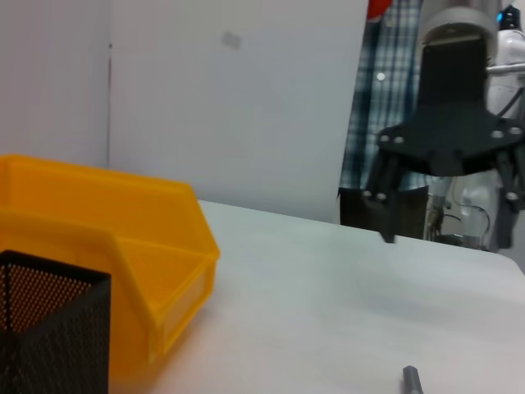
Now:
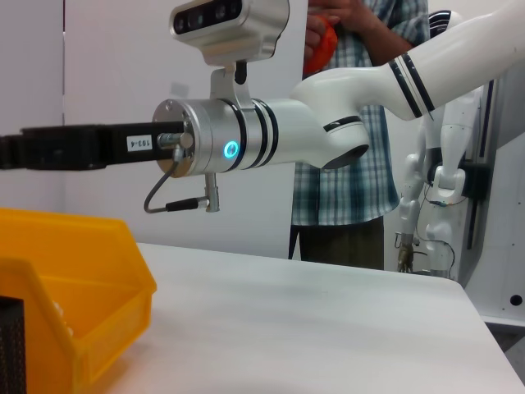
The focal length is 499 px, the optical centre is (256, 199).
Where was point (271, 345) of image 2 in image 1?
[331, 319]
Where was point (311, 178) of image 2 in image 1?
[357, 139]
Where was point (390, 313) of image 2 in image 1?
[448, 291]
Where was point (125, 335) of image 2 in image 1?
[192, 303]
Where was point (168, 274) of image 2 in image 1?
[217, 234]
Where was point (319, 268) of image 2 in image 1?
[368, 236]
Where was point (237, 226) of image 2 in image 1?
[283, 186]
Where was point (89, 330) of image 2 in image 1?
[151, 292]
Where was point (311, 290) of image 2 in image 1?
[363, 261]
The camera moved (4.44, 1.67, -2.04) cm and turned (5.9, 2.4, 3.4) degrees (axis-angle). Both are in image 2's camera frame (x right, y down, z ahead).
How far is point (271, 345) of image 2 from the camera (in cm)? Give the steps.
Same point in image 1: (331, 319)
Lens distortion: small
With the camera's turn undone = (331, 319) rotated by (-5.9, -2.4, -3.4) degrees = (320, 370)
Parallax in x = 320 - 271 = 49 px
Pixels from centre = 320 - 256 = 64 px
Depth = (focal length * move right - pixels from centre * move ahead) / parallax = (499 * 4.44 - 64 * (-2.04)) / 49 = (2215.56 - (-130.56)) / 49 = 2346.12 / 49 = 47.9 cm
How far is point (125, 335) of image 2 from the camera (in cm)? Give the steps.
Same point in image 1: (192, 303)
Lens distortion: small
With the camera's turn undone = (192, 303) rotated by (-5.9, -2.4, -3.4) degrees = (177, 363)
Parallax in x = 177 - 125 = 52 px
Pixels from centre = 177 - 256 = -79 px
Depth = (focal length * move right - pixels from centre * move ahead) / parallax = (499 * 4.44 - (-79) * (-2.04)) / 52 = (2215.56 - 161.16) / 52 = 2054.4 / 52 = 39.5 cm
